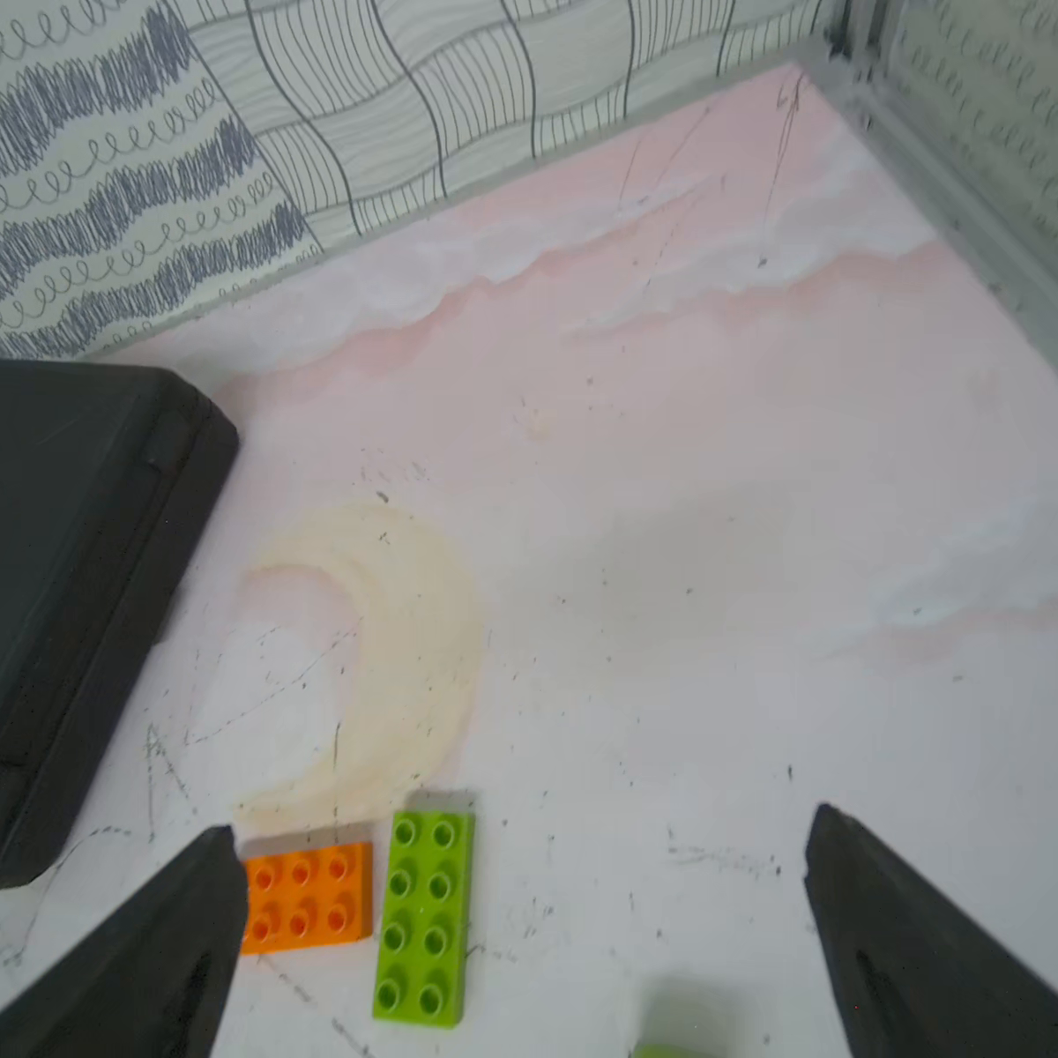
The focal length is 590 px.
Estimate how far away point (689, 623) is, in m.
0.25
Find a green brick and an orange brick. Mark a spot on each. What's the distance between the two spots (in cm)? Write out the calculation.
Green brick: at (426, 901), depth ≈ 22.1 cm
Orange brick: at (309, 905), depth ≈ 23.1 cm
Offset across the image ≈ 4.8 cm
Depth offset = 23.1 - 22.1 = 1.0 cm
Total distance = √(offset across the image² + depth offset²) = √(4.8² + 1.0²) = 4.9 cm
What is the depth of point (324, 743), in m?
0.27
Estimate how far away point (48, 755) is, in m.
0.26
